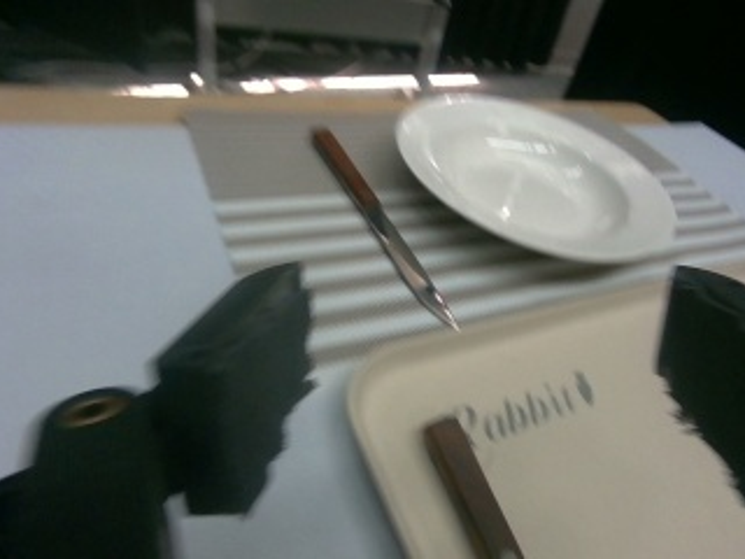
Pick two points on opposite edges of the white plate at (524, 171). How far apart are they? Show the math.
Physical span ≈ 20.8 cm
Edge pixels: (399, 120), (670, 236)
Span in pixels = √((670 − 399)² + (236 − 120)²) = 295 px
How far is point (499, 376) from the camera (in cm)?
25.7
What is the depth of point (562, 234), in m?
0.363
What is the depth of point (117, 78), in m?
1.567
